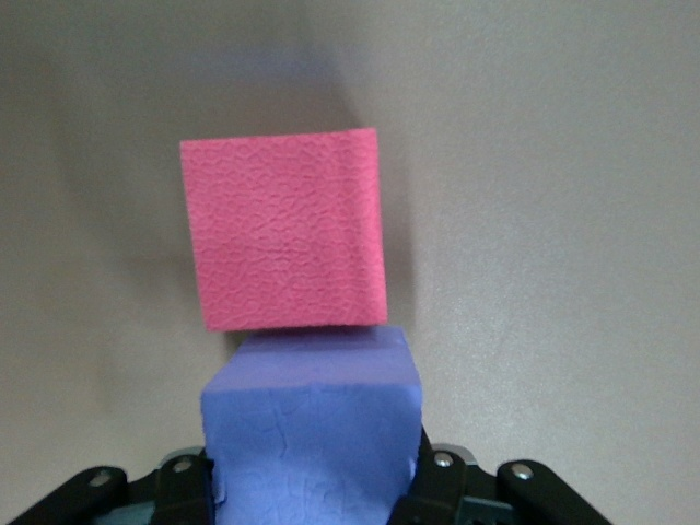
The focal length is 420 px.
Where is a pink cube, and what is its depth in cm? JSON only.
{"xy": [286, 216], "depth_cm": 13.0}
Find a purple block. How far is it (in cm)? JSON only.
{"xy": [312, 410], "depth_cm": 11.4}
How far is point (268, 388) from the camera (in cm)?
11.4
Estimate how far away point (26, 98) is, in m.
0.182
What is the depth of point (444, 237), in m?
0.184
